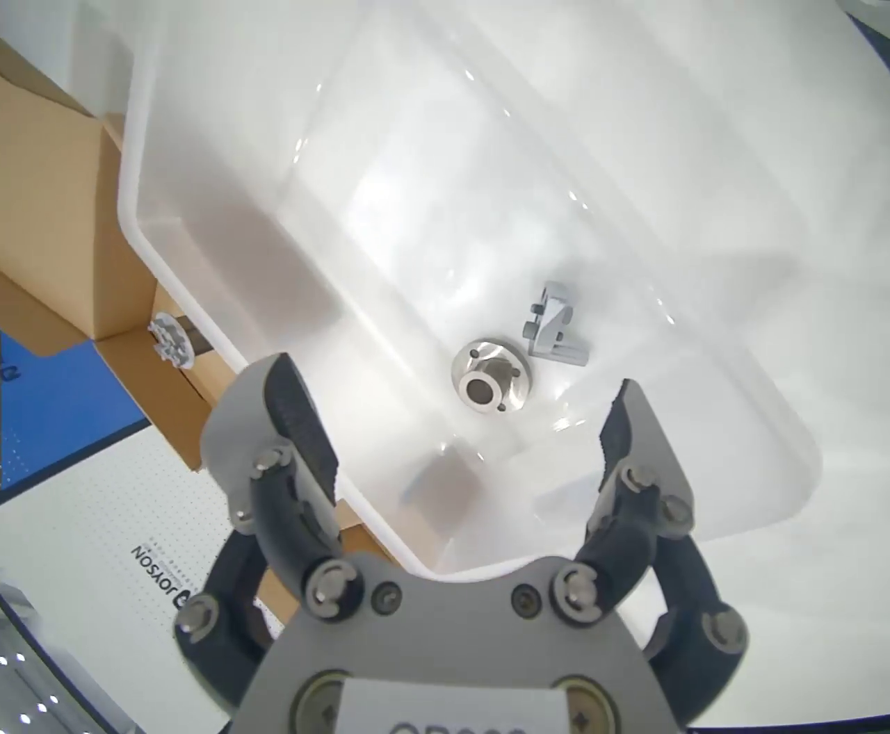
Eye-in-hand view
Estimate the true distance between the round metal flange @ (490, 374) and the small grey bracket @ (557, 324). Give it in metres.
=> That's roughly 0.050 m.
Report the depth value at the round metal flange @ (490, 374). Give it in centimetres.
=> The camera is 20.9 cm from the round metal flange @ (490, 374).
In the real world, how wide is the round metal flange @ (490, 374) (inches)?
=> Best guess: 2.1 in.
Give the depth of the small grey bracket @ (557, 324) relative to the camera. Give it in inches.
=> 7.2 in.
